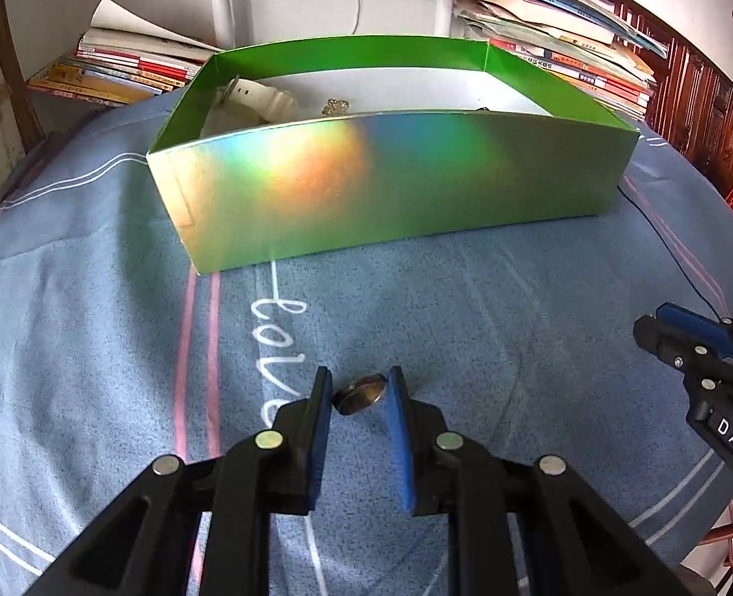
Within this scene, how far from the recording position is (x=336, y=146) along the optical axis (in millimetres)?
123

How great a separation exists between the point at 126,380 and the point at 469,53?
0.384m

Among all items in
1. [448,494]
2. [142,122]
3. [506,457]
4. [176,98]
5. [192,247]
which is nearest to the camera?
[448,494]

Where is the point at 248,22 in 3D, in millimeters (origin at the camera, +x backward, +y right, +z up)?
(-400, -193, 456)

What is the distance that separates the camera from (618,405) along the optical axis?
0.398 feet

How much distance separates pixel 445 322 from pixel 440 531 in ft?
0.290

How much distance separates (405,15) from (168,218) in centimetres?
54.1

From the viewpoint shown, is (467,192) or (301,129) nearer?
(301,129)

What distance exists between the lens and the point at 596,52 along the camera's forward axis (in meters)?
0.286

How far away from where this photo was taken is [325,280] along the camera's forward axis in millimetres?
160

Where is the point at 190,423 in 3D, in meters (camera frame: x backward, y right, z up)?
(-0.116, -0.070, -0.050)

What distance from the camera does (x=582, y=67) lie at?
307mm

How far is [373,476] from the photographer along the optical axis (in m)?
0.109

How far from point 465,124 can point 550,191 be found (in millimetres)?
82

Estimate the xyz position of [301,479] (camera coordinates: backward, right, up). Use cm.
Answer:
(-6.8, -1.4, -4.1)

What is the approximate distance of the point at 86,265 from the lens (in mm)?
163

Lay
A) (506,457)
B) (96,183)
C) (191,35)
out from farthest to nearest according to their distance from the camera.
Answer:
(191,35) → (96,183) → (506,457)

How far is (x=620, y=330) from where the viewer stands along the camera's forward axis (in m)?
0.147

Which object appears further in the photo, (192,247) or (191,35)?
(191,35)

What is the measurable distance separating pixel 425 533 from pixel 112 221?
254 millimetres

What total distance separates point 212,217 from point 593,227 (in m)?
0.234

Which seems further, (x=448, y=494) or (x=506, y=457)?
(x=506, y=457)

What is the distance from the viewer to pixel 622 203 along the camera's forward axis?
0.215 meters
